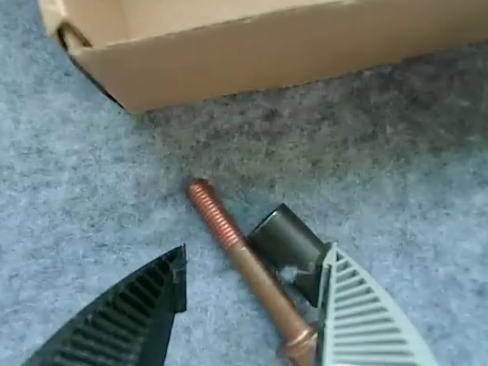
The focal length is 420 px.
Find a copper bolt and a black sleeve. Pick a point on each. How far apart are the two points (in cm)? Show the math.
Copper bolt: pixel (236, 252), depth: about 14.0 cm
Black sleeve: pixel (287, 240), depth: about 13.4 cm
Offset across the image: about 1.6 cm
Depth offset = 14.0 - 13.4 = 0.6 cm
Total distance = sqrt(offset across the image^2 + depth offset^2) = sqrt(1.6^2 + 0.6^2) = 1.7 cm
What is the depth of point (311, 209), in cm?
14.6
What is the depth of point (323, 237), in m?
0.14
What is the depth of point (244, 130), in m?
0.15
